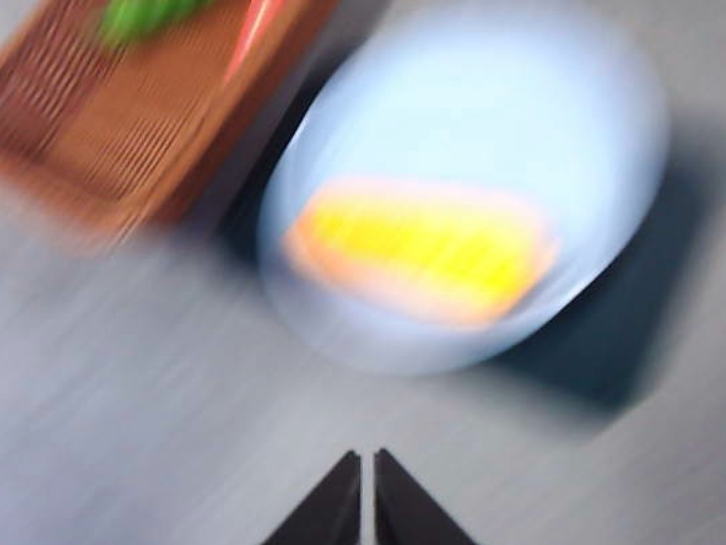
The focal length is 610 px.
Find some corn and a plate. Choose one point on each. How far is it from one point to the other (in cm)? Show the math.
Corn: at (421, 250), depth ~ 30.8 cm
Plate: at (570, 122), depth ~ 34.9 cm
Offset in the image plane ~ 11.8 cm
Depth offset = 34.9 - 30.8 = 4.1 cm
Total distance = sqrt(offset in the image plane**2 + depth offset**2) = sqrt(11.8**2 + 4.1**2) = 12.5 cm
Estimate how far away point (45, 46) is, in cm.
44.7
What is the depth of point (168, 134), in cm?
43.0
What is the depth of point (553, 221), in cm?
33.9
